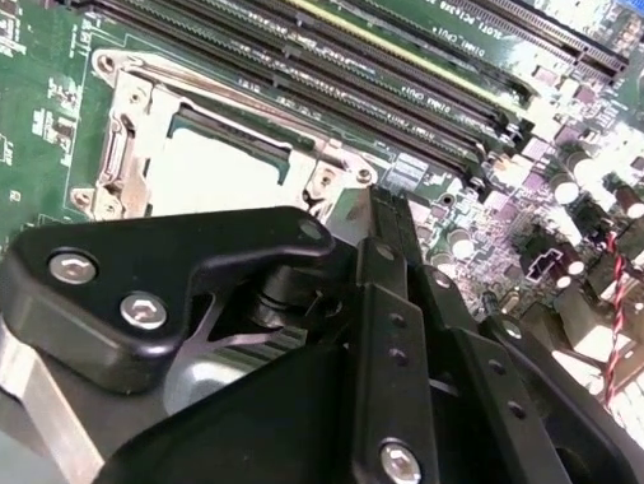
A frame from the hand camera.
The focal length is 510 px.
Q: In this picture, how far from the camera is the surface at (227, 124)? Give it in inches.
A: roughly 6.8 inches
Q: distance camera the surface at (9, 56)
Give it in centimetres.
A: roughly 16.9 centimetres
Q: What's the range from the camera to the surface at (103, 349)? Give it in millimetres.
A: roughly 69 millimetres
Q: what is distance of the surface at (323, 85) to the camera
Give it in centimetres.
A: roughly 16.4 centimetres
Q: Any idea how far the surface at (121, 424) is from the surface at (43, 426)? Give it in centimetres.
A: roughly 1.3 centimetres
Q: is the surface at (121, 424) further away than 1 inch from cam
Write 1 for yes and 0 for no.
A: 1
